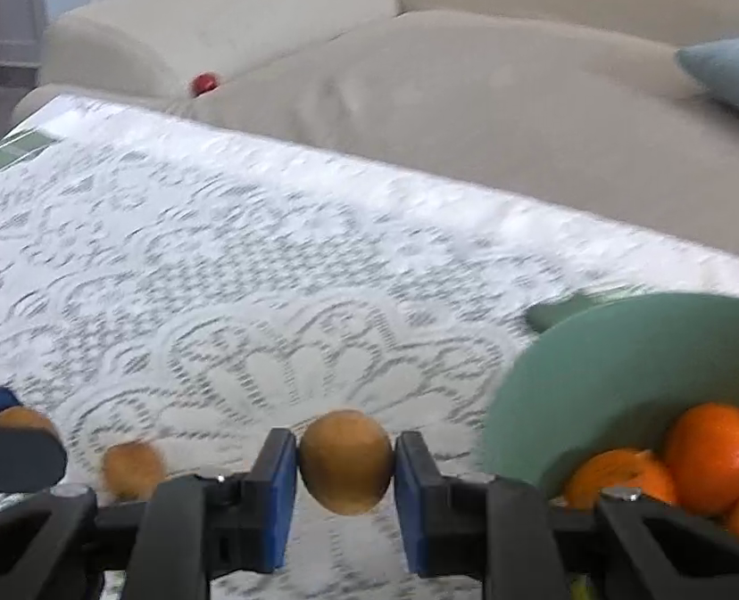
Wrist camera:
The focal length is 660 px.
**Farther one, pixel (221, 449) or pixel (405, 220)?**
pixel (405, 220)

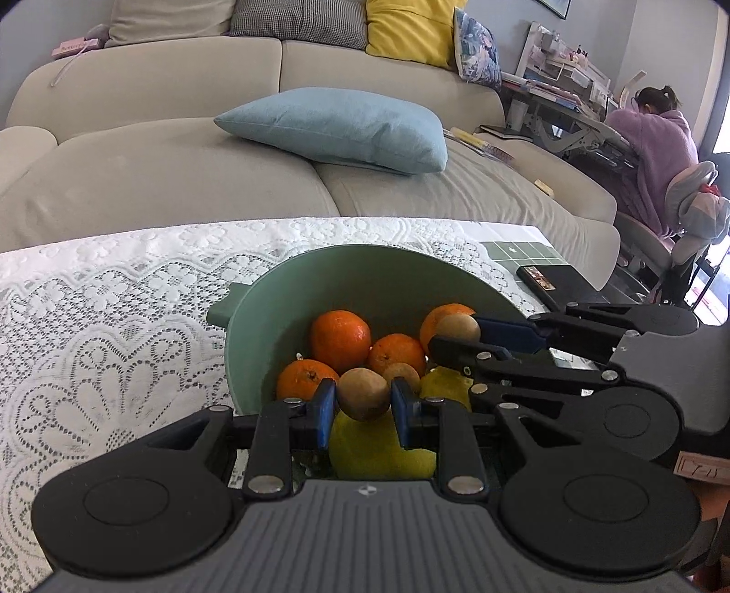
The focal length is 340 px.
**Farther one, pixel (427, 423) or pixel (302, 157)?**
pixel (302, 157)

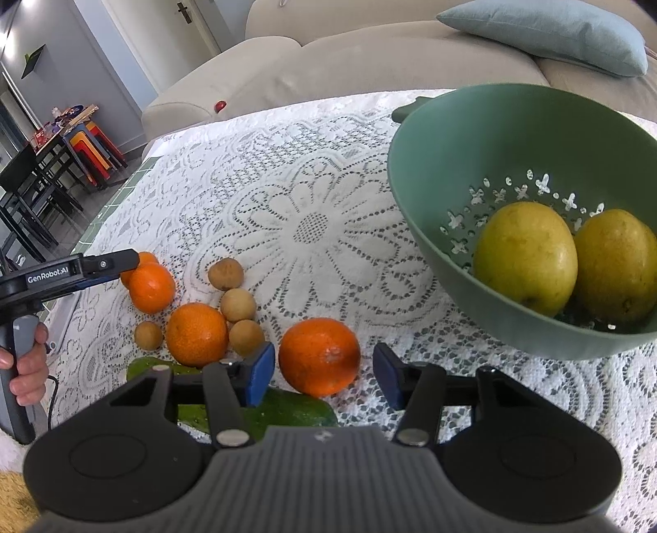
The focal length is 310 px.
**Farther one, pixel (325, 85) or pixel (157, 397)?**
pixel (325, 85)

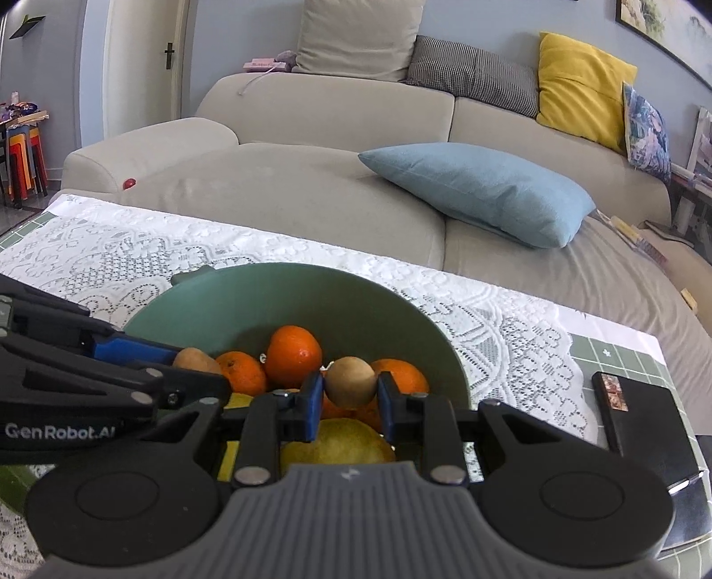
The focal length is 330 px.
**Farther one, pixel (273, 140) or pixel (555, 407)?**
pixel (273, 140)

